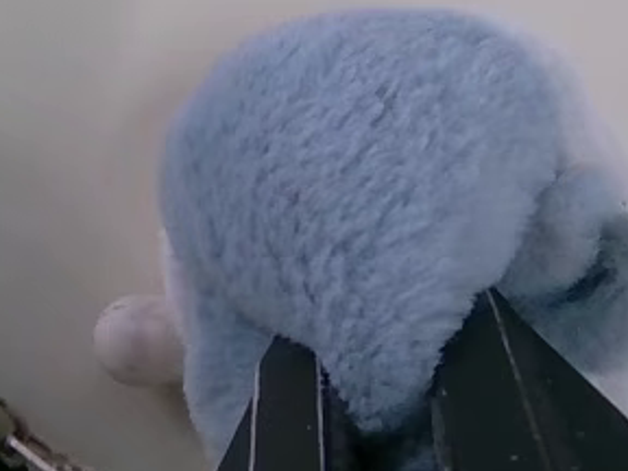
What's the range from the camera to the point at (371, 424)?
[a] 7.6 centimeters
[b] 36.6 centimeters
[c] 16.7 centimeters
a
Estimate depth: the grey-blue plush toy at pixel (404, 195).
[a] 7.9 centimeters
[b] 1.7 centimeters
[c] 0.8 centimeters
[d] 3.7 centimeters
a
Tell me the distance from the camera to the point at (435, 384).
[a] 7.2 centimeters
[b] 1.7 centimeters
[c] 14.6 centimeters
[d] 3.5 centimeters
a
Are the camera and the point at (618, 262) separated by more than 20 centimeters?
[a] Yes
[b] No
b
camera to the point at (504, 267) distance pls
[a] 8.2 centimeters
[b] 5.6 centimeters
a
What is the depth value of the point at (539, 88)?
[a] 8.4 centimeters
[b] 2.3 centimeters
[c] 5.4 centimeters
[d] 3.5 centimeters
a
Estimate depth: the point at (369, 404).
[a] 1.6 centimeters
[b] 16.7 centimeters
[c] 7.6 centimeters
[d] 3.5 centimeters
c
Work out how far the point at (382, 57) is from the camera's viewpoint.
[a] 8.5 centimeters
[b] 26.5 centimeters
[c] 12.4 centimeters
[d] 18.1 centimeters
a
